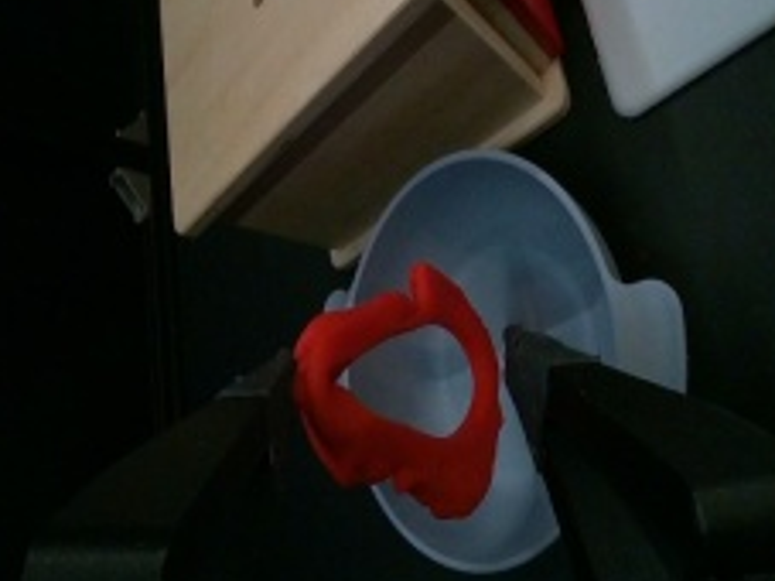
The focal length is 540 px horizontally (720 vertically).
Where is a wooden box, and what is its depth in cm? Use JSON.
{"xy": [322, 39], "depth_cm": 17.9}
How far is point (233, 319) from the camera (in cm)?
37.2
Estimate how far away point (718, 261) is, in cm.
18.8
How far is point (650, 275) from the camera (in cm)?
20.2
